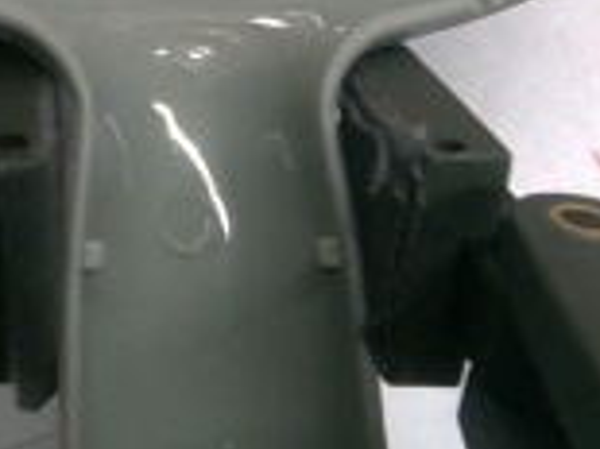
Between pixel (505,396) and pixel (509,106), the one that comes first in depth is pixel (505,396).
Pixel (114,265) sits 0.080 m from the camera.
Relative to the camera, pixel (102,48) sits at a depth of 0.087 m.
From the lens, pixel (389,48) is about 0.096 m away.
